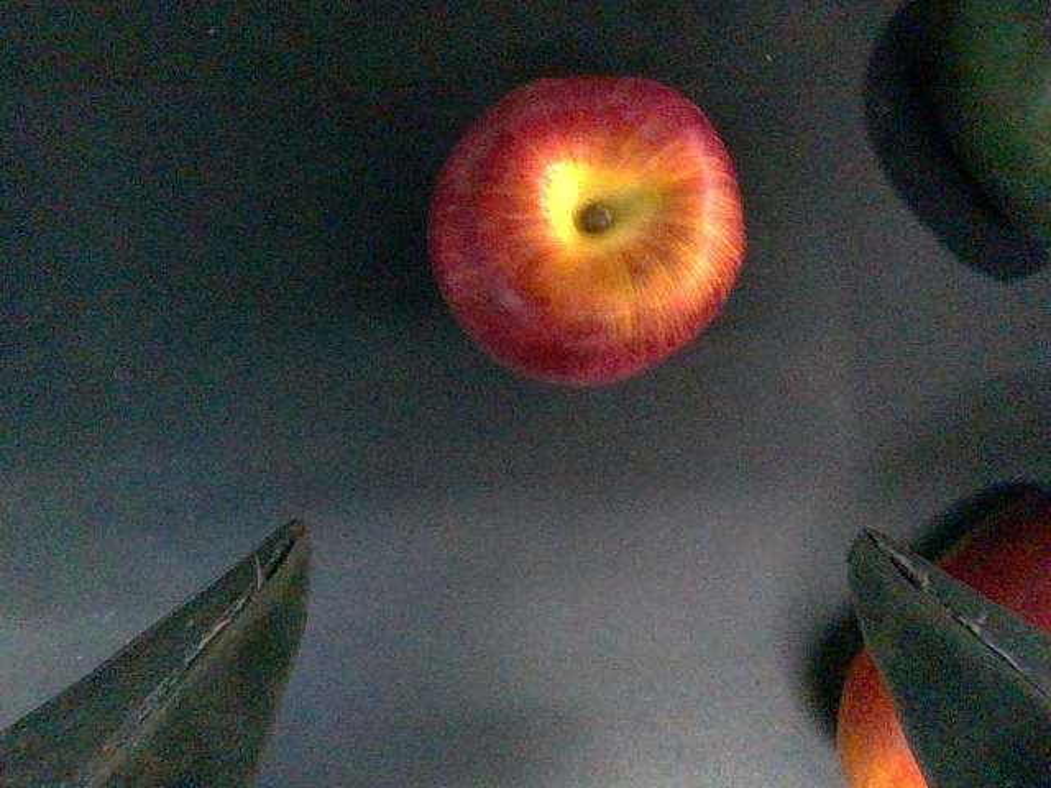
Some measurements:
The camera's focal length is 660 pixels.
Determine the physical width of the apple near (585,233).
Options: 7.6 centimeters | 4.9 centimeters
7.6 centimeters
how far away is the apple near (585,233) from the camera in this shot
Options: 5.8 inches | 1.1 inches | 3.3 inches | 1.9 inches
5.8 inches
